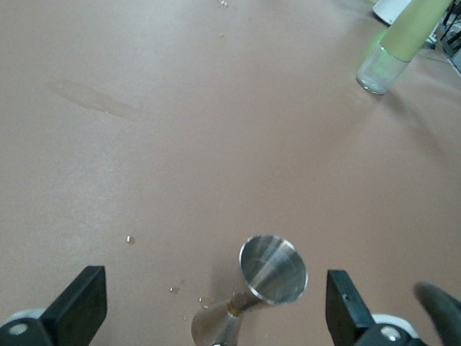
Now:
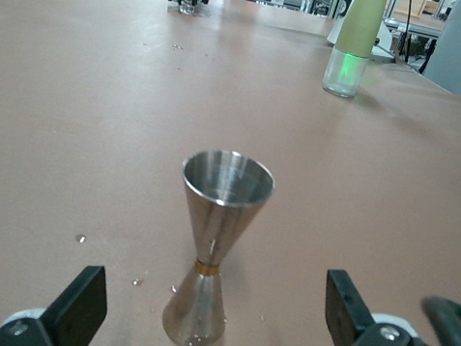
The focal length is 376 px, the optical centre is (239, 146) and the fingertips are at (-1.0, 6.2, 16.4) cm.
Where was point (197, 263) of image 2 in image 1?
[230, 305]
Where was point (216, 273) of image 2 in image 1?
[241, 315]
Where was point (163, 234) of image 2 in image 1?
[198, 243]
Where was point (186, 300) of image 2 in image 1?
[214, 322]
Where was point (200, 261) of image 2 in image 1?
[233, 305]
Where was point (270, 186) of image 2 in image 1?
[305, 280]
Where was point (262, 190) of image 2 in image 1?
[296, 285]
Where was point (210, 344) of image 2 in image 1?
out of view
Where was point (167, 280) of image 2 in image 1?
[199, 291]
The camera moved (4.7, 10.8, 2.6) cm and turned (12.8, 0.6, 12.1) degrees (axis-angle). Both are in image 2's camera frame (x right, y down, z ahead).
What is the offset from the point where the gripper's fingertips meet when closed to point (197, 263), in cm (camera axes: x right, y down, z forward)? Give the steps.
Match in image 1: (230, 305)
Lens distortion: small
Corrected for the turn = (230, 305) rotated by (-12.8, -0.6, -12.1) degrees = (272, 414)
Disparity in y = 414 - 263 = 151 px
Pixels from centre = 414 - 146 = 268 px
Depth = (focal length * move down - pixels from centre * move ahead) / disparity = (376 * 10.8 - 268 * 2.6) / 151 = (4060.8 - 696.8) / 151 = 3364 / 151 = 22.3 cm
Right of the camera = (x - centre x) * depth / focal length = (197 - 239) * 22.3 / 376 = -2.5 cm
Down from the camera = (y - centre y) * depth / focal length = (263 - 146) * 22.3 / 376 = 6.9 cm
From the fingertips = (right, down, depth) - fingertips = (-2.5, 6.9, 22.3) - (-1.0, 6.2, 16.4) = (-1.5, 0.7, 5.9) cm
Between the fingers? no
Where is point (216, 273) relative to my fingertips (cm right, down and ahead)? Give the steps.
Match in image 1: (241, 315)
Lens distortion: small
Corrected for the turn = (241, 315) rotated by (-12.8, -0.6, -12.1) degrees = (287, 424)
Disparity in y = 424 - 273 = 151 px
Pixels from centre = 424 - 146 = 278 px
Depth = (focal length * move down - pixels from centre * move ahead) / disparity = (376 * 10.8 - 278 * 2.6) / 151 = (4060.8 - 722.8) / 151 = 3338 / 151 = 22.1 cm
Right of the camera = (x - centre x) * depth / focal length = (216 - 239) * 22.1 / 376 = -1.4 cm
Down from the camera = (y - centre y) * depth / focal length = (273 - 146) * 22.1 / 376 = 7.5 cm
From the fingertips = (right, down, depth) - fingertips = (-1.4, 7.5, 22.1) - (-1.0, 6.2, 16.4) = (-0.4, 1.3, 5.7) cm
Between the fingers? no
